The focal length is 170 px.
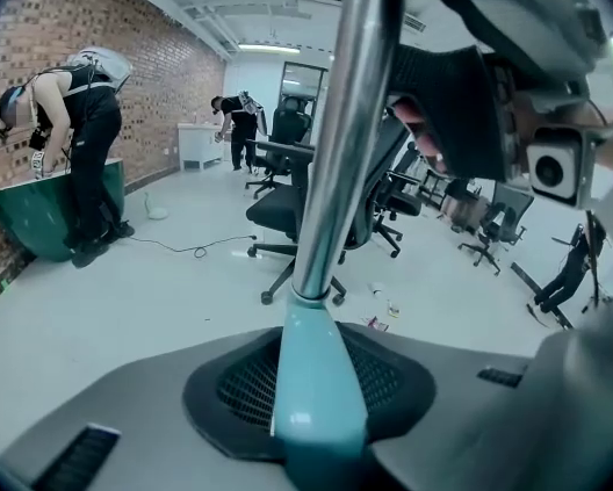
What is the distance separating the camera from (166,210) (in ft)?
4.250

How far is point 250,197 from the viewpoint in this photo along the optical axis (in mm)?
1944

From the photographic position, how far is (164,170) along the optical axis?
2116 millimetres

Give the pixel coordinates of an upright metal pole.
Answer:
(338, 144)

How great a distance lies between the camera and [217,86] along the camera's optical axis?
272.1 centimetres

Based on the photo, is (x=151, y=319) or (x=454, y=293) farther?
(x=454, y=293)

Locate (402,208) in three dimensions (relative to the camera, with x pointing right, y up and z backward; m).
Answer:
(0.731, 0.280, -1.225)

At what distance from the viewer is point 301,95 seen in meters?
3.501

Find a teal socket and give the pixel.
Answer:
(309, 377)

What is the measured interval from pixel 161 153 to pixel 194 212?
1620 mm

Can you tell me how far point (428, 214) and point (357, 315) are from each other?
10.493 feet

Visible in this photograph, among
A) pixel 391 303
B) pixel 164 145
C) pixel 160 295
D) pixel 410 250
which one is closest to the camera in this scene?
pixel 160 295

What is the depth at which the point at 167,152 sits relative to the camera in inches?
82.14

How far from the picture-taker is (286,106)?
57.75 inches

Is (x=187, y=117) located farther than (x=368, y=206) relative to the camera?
Yes

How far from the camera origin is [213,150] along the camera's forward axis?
2.762 meters

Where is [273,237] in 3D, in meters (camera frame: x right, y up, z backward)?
(-0.260, 0.063, -1.356)

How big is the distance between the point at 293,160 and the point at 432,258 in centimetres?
177.6

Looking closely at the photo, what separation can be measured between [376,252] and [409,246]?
524 mm
